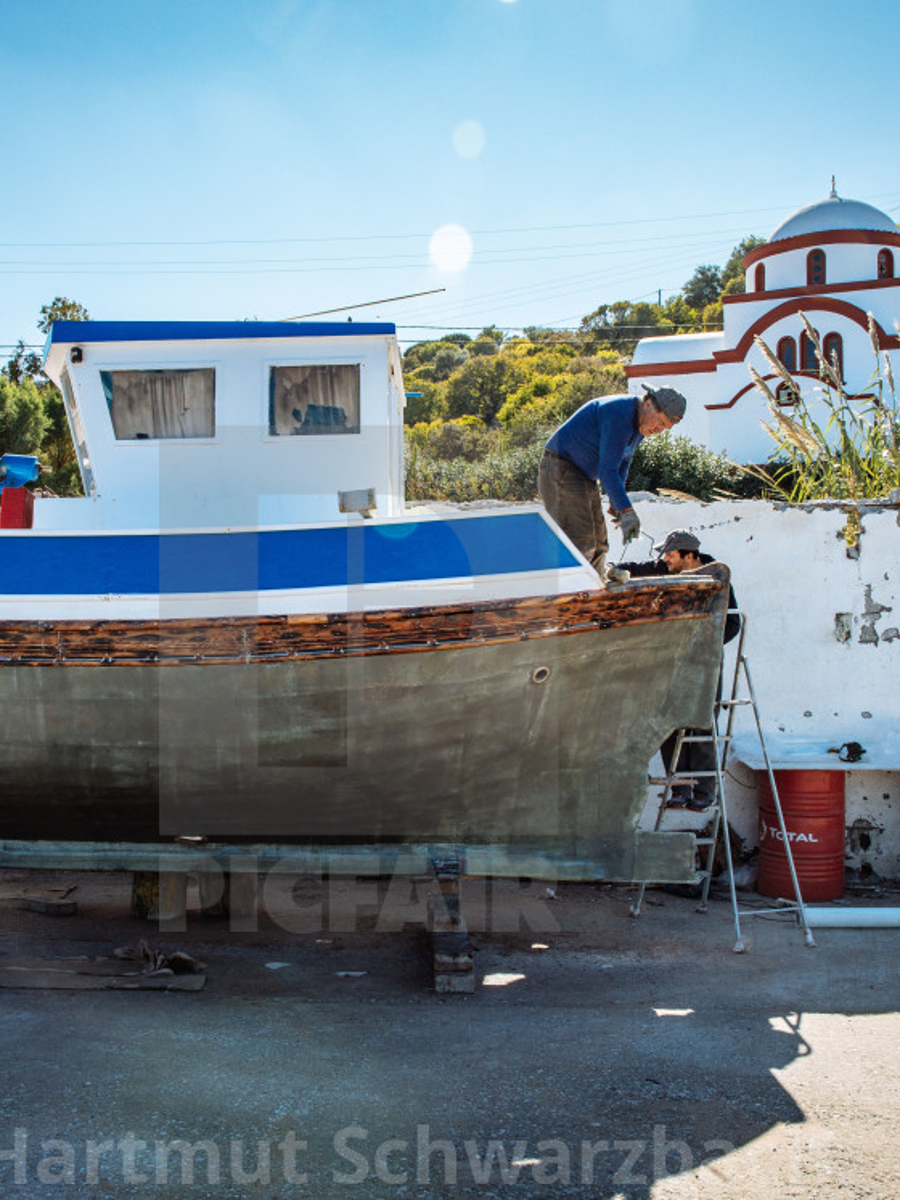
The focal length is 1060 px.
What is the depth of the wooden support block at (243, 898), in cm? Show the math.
Edge pixels: (251, 864), (250, 932)
True size ≈ 36.0 cm
Size in the image = √((251 − 250)² + (932 − 864)²) = 68 px
Distance from the camera = focal length × true size / size in the image = 1060 × 36.0 / 68 = 561.2 cm
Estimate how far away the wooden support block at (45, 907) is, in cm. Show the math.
Edge pixels: (18, 904), (78, 909)
True size ≈ 32.3 cm
Size in the image = √((78 − 18)² + (909 − 904)²) = 60 px
Distance from the camera = focal length × true size / size in the image = 1060 × 32.3 / 60 = 570.6 cm
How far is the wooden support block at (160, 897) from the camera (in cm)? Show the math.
Edge pixels: (165, 871), (165, 931)
True size ≈ 29.4 cm
Size in the image = 931 − 871 = 60 px
Distance from the camera = focal length × true size / size in the image = 1060 × 29.4 / 60 = 519.4 cm
